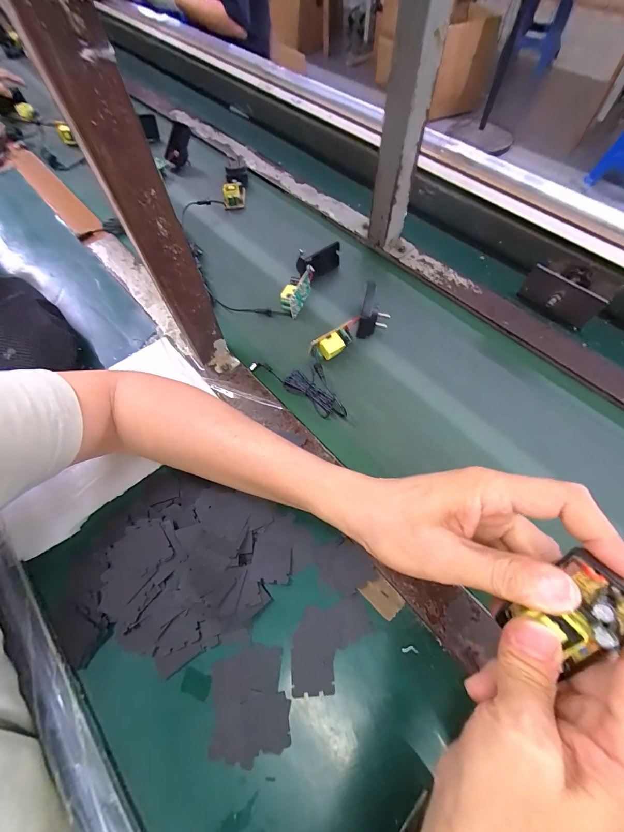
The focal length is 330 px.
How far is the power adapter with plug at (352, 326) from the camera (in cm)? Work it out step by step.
Opposite edges: (375, 284), (310, 352)
Real span ≈ 12.5 cm
Span in pixels = √((375 - 310)² + (352 - 284)²) = 94 px
Depth = focal length × real span / span in pixels = 330 × 12.5 / 94 = 43.9 cm
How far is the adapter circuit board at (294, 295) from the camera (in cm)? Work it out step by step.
Opposite edges: (311, 266), (283, 309)
Real span ≈ 7.3 cm
Span in pixels = √((311 - 283)² + (309 - 266)²) = 51 px
Depth = focal length × real span / span in pixels = 330 × 7.3 / 51 = 47.2 cm
